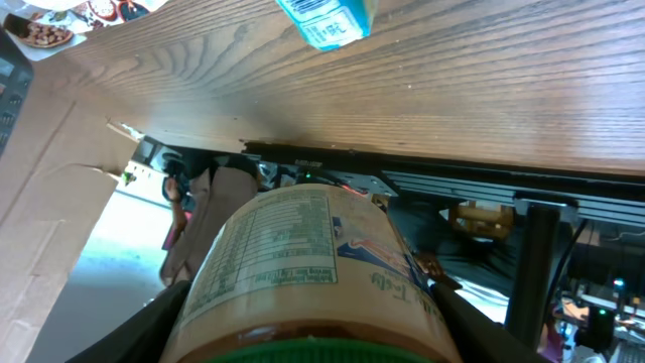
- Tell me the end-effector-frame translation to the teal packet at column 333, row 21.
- Right 0.4 cm, then up 7.4 cm, then forward 4.4 cm
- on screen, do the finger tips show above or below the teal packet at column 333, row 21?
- Below
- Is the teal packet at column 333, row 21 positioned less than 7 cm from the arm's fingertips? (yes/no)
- No
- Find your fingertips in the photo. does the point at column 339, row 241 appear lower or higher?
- Higher
